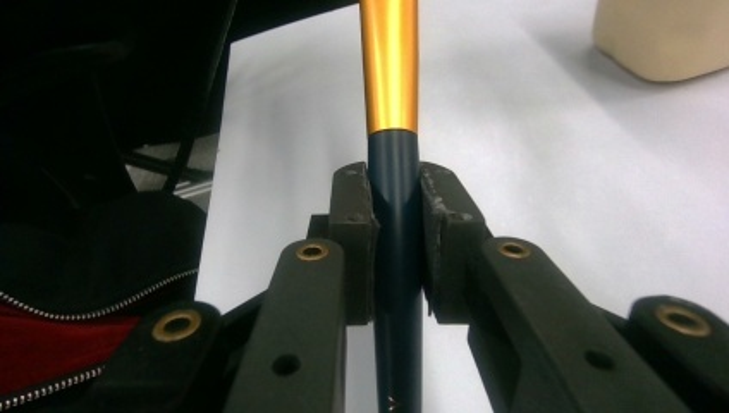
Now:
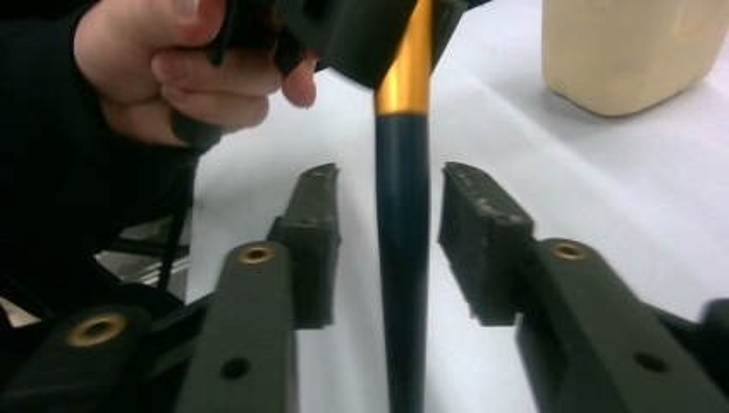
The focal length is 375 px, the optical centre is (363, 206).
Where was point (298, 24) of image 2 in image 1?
moved
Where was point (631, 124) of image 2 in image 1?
[675, 94]
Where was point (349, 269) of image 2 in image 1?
hidden
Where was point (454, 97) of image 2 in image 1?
[496, 45]
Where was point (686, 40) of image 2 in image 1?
out of view
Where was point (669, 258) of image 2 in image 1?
[679, 228]
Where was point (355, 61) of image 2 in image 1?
moved
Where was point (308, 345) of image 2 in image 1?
hidden
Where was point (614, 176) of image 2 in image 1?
[644, 144]
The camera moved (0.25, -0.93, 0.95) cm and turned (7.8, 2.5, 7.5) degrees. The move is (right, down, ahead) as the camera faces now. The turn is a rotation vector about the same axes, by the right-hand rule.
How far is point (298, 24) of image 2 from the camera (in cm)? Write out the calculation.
Same point in image 1: it moved, so can't triangulate
Estimated depth ≈ 9.0 cm
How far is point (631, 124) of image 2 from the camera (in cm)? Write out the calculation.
Same point in image 1: (675, 94)
Lens distortion: small
Without the rotation = (675, 94) rotated by (-7.8, -2.5, -7.5) degrees = (625, 115)
Disparity in y = 115 − 124 = -9 px, too small to triangulate
Estimated depth ≈ 24.3 cm
